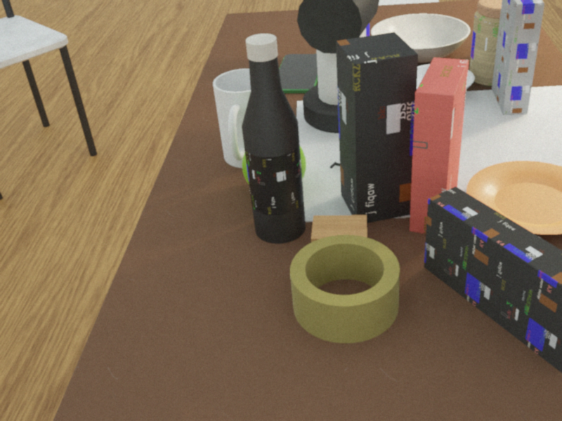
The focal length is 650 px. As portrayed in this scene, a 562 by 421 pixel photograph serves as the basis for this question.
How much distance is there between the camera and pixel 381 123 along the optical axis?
26.98 inches

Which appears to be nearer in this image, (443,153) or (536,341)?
(536,341)

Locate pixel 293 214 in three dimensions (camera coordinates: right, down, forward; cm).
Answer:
(1.4, 0.4, 72.3)

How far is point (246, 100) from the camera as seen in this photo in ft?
2.71

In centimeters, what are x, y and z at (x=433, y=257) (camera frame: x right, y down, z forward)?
(15.7, 4.9, 66.6)

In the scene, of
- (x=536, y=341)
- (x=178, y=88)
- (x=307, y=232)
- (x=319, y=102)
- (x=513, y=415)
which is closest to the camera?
(x=513, y=415)

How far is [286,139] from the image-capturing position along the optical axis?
0.67 metres

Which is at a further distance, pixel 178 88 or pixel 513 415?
pixel 178 88

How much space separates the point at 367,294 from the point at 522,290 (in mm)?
134

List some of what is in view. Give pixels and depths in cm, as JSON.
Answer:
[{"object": "box", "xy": [437, 135], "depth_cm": 65.6}, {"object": "bowl", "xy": [426, 34], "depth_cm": 118.9}, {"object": "bottle", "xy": [272, 148], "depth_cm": 66.7}, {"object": "phone", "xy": [298, 73], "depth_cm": 110.9}]

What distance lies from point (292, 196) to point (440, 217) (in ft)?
0.54

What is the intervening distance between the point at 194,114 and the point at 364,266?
47.7cm

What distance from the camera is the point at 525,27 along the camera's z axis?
86.7 cm

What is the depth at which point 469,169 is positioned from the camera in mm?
834

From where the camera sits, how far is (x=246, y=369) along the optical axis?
594 mm

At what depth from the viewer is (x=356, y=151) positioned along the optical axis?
69.8 centimetres

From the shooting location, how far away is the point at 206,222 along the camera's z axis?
788 millimetres

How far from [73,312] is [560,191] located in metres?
1.36
